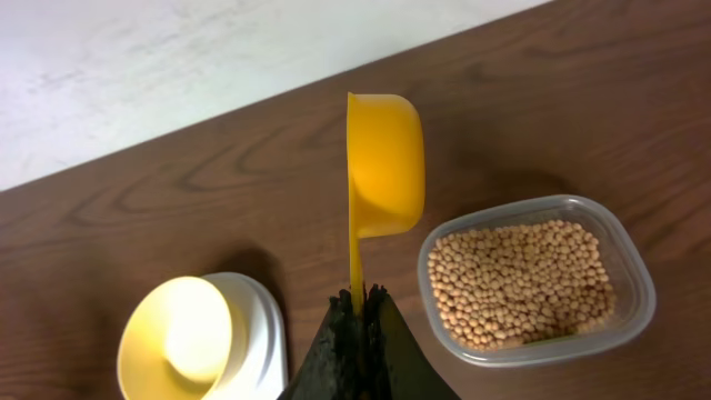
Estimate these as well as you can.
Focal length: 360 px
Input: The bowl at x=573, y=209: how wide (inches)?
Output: 6.4 in
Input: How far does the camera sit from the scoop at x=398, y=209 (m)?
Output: 0.110 m
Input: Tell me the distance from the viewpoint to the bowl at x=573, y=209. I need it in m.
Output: 0.296 m
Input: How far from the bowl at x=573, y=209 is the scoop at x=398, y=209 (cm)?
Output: 25.1 cm
